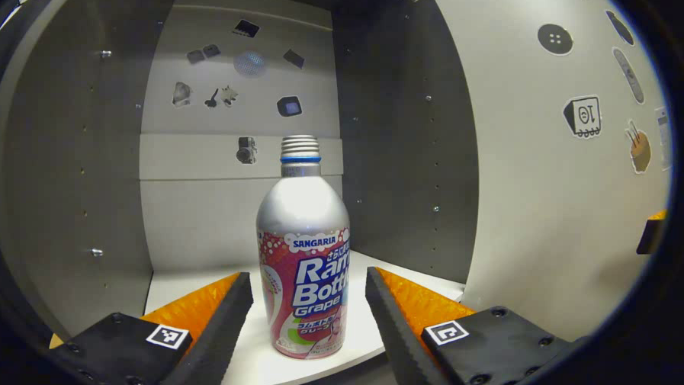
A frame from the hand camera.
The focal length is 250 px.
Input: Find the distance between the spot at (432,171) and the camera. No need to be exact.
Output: Around 12 in.
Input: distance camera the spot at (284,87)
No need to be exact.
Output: Around 15 in.
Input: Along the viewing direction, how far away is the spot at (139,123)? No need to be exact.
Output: Around 10 in.
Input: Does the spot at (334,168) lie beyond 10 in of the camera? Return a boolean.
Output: True
